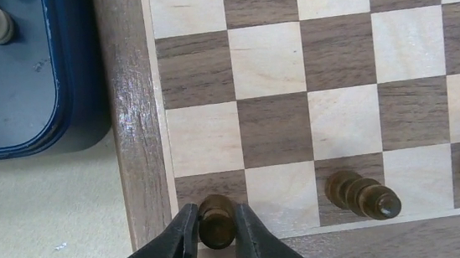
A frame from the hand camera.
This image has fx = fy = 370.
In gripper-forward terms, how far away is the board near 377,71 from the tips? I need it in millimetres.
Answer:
50
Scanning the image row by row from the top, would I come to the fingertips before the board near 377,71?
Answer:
no
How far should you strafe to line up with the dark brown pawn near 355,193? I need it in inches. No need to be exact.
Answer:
2 to the right
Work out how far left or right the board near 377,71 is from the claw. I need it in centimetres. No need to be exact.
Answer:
7 to the right
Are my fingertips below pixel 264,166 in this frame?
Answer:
yes
